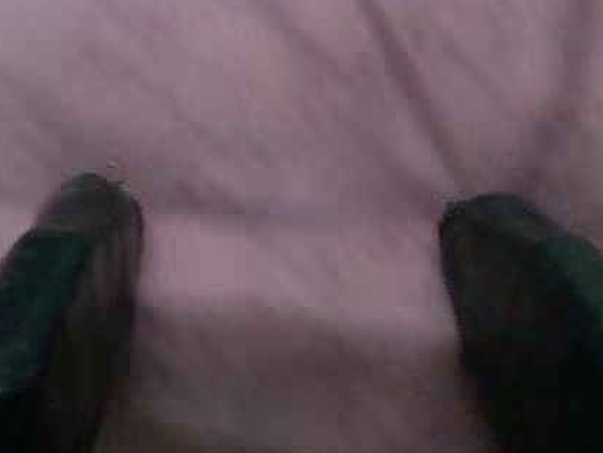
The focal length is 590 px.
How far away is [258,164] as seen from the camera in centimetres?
9.8

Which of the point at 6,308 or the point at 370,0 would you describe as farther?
the point at 370,0

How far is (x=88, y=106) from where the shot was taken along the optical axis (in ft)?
0.305

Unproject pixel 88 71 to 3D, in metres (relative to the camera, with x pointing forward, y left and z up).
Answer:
(0.092, 0.035, 0.025)

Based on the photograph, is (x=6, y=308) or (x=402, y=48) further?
(x=402, y=48)

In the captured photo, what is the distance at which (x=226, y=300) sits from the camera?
0.095 m

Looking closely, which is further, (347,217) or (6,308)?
(347,217)

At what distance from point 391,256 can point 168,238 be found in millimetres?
37

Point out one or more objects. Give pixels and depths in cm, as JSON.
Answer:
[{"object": "cloth", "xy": [274, 18], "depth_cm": 9.5}]

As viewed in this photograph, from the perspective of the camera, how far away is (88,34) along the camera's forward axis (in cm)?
9.1

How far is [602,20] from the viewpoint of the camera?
0.095 metres

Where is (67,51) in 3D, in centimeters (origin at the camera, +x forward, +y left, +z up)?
(9.1, 3.8, 2.8)

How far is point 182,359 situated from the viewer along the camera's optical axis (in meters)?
0.092

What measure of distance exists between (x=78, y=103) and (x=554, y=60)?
0.077 m

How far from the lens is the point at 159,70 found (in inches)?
3.66

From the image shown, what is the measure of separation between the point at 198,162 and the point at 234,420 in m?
0.041

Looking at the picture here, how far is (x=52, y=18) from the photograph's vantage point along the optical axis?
3.58 inches
